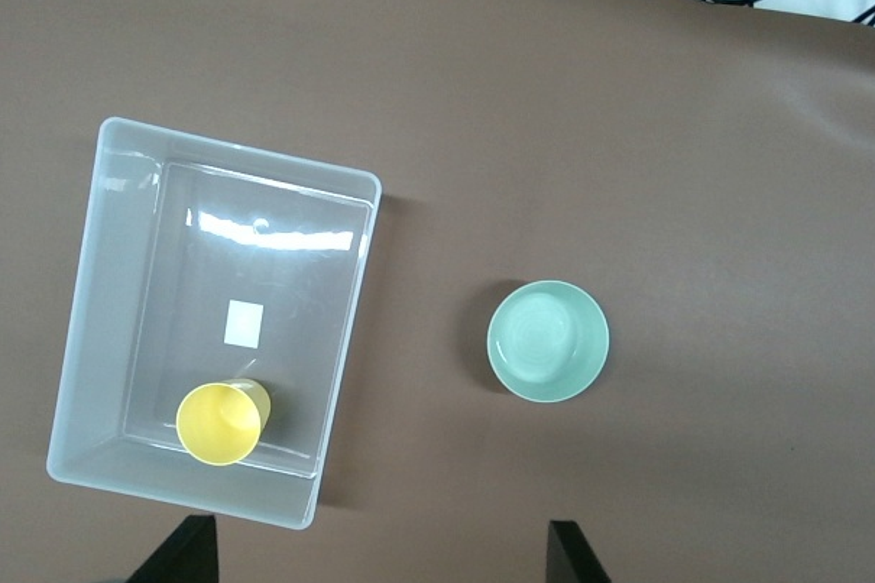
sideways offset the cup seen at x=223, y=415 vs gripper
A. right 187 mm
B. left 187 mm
B
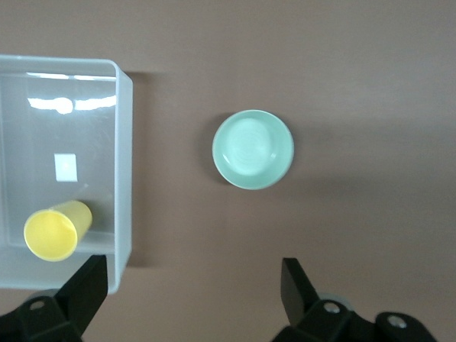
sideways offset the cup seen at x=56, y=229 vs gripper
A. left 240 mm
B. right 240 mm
A
